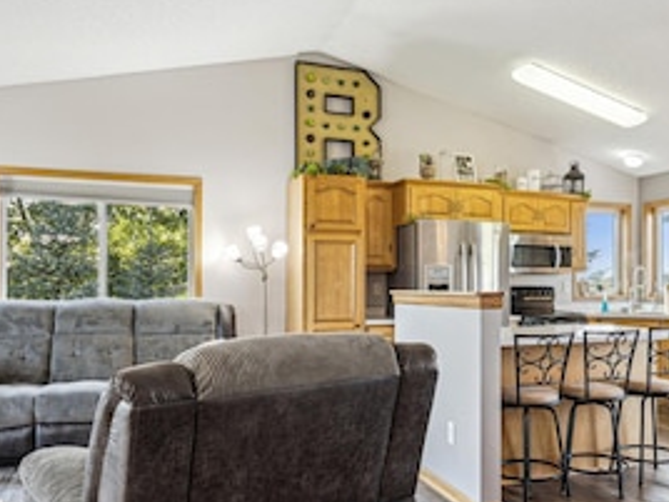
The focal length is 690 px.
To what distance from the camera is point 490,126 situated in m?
6.94

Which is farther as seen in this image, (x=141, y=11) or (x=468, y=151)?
(x=468, y=151)

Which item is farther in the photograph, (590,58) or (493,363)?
(590,58)

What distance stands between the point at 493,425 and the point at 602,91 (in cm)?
351

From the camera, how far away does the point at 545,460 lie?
149 inches

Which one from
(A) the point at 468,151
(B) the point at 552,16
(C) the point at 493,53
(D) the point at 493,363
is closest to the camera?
(D) the point at 493,363

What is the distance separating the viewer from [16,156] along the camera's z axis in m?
5.74

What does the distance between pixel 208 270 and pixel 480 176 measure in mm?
2791

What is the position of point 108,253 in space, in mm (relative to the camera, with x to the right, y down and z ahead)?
(-1817, 46, 6052)

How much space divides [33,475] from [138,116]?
4410mm

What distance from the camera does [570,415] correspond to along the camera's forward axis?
372 cm

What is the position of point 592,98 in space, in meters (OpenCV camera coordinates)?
(2.24, -1.30, 5.76)

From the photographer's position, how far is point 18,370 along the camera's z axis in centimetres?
514

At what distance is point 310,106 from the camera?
6.45 m

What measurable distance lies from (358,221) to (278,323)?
1.21 meters

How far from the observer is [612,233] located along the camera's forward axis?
7.28m

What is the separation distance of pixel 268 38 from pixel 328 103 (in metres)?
0.90

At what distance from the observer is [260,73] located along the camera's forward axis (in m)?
6.39

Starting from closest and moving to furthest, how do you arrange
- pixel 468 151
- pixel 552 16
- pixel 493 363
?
pixel 493 363 < pixel 552 16 < pixel 468 151

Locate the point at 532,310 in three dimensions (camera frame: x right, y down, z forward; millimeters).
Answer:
(1990, 602, 6598)

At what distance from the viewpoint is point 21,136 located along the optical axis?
18.9 ft

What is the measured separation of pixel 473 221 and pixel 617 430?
2.68 metres

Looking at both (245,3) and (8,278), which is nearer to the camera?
(245,3)
